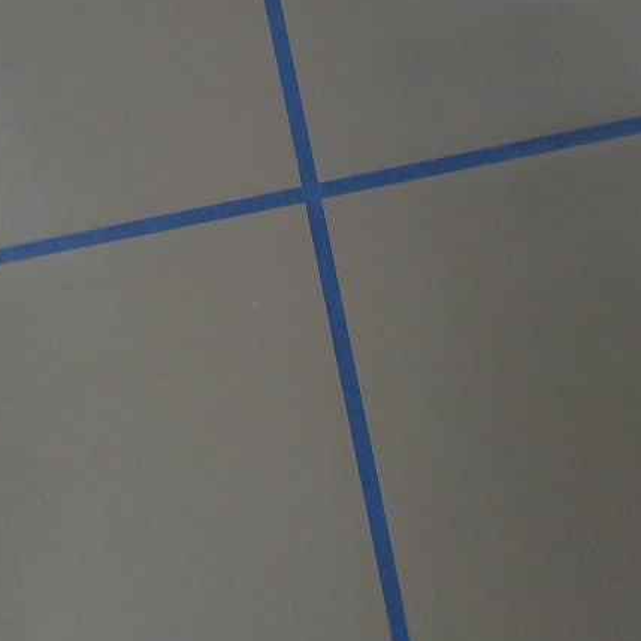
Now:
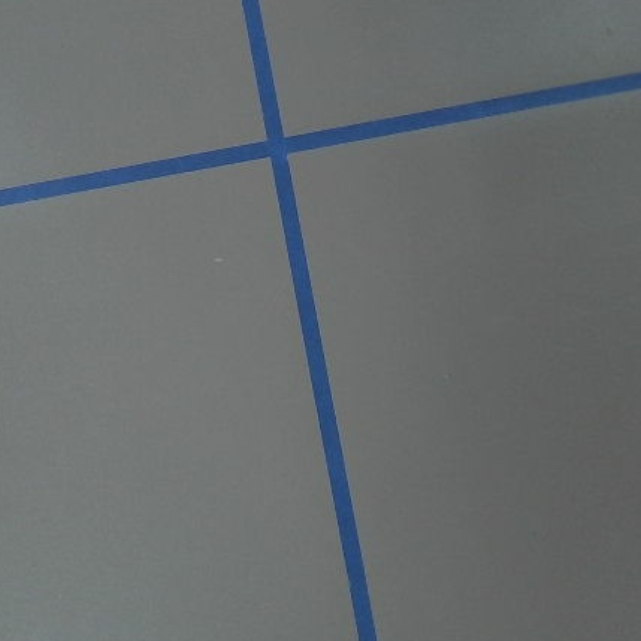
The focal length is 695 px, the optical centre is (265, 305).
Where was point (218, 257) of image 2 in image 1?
[255, 303]
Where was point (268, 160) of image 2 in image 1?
[303, 205]
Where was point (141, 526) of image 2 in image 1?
[182, 572]
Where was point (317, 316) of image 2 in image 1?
[354, 360]
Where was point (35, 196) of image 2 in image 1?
[75, 246]
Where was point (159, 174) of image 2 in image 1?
[195, 222]
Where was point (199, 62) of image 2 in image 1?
[233, 111]
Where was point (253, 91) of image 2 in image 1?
[286, 139]
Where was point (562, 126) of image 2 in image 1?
[599, 165]
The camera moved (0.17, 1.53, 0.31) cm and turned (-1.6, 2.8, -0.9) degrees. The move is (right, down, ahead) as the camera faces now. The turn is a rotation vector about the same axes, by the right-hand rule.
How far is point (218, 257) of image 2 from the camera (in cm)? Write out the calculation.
Match in image 1: (255, 303)
Lens distortion: small
With the camera's turn undone = (255, 303) rotated by (1.6, -2.8, 0.9) degrees = (221, 283)
Disparity in y = 283 - 257 = 26 px
Pixels from centre = 283 - 305 = -22 px
Depth = (focal length * move down - pixels from centre * move ahead) / disparity = (695 * 1.53 - (-22) * 0.31) / 26 = (1063.35 - (-6.82)) / 26 = 1070.17 / 26 = 41.2 cm
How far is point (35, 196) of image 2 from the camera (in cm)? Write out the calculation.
Match in image 1: (75, 246)
Lens distortion: small
With the camera's turn undone = (75, 246) rotated by (1.6, -2.8, 0.9) degrees = (38, 222)
Disparity in y = 222 - 196 = 26 px
Pixels from centre = 222 - 305 = -83 px
Depth = (focal length * move down - pixels from centre * move ahead) / disparity = (695 * 1.53 - (-83) * 0.31) / 26 = (1063.35 - (-25.73)) / 26 = 1089.08 / 26 = 41.9 cm
